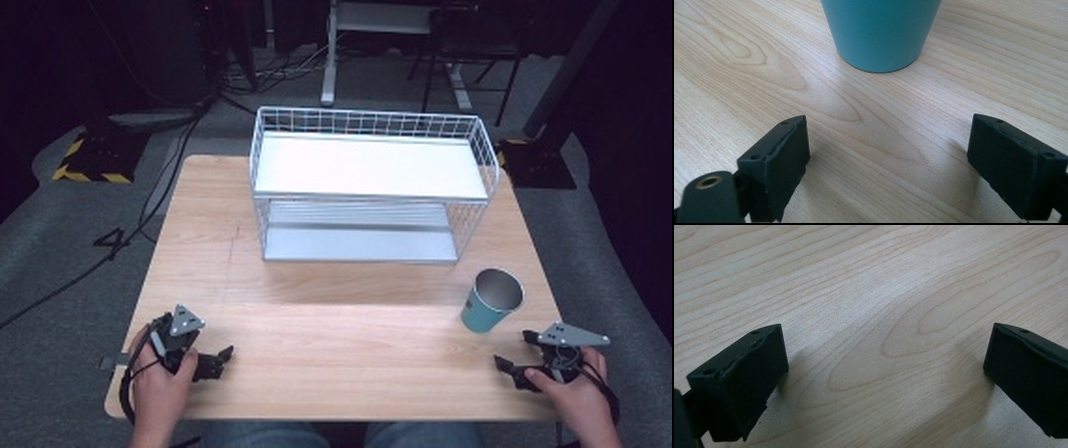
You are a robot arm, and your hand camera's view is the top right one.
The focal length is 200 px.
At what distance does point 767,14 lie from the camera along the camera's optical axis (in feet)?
0.524

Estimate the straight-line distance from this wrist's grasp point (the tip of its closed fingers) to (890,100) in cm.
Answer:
1.6

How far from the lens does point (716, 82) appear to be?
12.8 cm

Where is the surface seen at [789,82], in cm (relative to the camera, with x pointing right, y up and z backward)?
(-5.1, 1.8, -12.8)

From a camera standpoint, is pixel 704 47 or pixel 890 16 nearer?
pixel 890 16

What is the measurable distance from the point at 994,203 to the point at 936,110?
0.175ft

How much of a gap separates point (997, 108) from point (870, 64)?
80 mm

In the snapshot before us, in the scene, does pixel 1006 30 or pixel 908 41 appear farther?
pixel 1006 30

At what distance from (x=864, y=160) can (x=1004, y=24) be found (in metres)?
0.148

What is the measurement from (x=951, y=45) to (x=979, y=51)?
0.019 meters

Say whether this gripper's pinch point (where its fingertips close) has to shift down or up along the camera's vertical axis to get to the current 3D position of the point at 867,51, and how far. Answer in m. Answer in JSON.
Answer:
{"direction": "up", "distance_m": 0.040}

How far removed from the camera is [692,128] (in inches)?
4.46

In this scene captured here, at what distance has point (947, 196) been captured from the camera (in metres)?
0.097

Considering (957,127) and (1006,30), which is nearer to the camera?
(957,127)

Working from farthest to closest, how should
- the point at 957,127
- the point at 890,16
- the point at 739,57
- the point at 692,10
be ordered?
the point at 692,10 → the point at 739,57 → the point at 957,127 → the point at 890,16

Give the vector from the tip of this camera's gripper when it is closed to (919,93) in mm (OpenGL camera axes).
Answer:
(21, 18, -12)

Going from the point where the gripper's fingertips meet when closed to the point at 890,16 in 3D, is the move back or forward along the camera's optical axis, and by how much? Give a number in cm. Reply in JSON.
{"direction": "back", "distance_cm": 2.0}

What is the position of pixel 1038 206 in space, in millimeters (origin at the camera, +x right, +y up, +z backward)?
(51, -29, -61)

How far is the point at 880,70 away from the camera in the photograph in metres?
0.129

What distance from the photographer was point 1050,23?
6.07 inches

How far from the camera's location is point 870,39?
10.6cm

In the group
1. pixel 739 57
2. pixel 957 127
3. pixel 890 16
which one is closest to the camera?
pixel 890 16

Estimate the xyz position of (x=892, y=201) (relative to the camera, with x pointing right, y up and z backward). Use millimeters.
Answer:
(11, -43, -95)

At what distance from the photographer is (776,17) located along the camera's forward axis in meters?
0.158

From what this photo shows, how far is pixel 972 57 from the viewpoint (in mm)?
138

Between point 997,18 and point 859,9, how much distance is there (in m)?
0.127

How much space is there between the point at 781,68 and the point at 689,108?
57 millimetres
